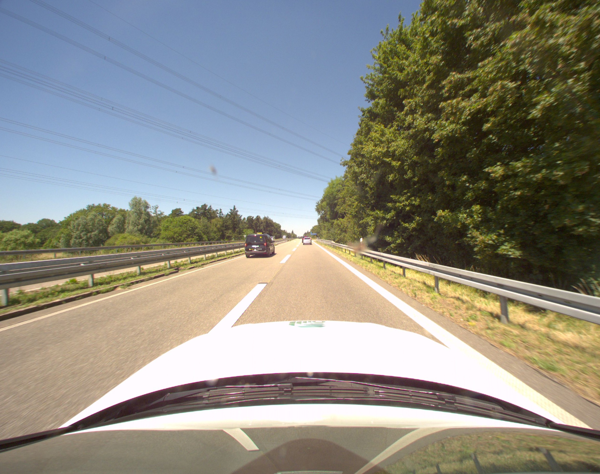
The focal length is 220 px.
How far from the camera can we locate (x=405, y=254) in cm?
1074

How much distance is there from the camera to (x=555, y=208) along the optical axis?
4567mm

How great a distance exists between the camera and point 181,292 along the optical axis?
6.48 m

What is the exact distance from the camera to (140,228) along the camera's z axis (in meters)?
76.2

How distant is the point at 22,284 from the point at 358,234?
18.6 m

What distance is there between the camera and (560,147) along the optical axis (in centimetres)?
459

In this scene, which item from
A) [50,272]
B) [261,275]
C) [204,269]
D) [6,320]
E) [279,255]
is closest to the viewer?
[6,320]

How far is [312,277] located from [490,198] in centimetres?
637

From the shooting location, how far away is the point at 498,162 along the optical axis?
20.5 ft

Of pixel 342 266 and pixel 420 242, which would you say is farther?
pixel 342 266

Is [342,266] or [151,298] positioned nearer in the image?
[151,298]

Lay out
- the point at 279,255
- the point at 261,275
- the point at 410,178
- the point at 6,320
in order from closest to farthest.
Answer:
the point at 6,320 → the point at 261,275 → the point at 410,178 → the point at 279,255

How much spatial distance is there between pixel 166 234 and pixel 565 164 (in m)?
86.1

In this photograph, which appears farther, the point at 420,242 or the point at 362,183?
the point at 362,183

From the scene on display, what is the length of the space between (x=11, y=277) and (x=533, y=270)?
1378cm

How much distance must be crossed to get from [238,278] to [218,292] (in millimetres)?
2236

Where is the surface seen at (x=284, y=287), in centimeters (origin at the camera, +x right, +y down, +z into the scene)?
(-61, 157, 692)

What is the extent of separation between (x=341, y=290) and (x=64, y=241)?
314ft

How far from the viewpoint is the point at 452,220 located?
7.10 meters

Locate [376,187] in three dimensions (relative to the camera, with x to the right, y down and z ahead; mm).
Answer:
(4302, -2864, 13456)

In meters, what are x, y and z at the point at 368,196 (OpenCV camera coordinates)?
(4.09, -2.47, 14.34)

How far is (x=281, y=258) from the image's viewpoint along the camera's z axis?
665 inches

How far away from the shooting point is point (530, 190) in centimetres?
508
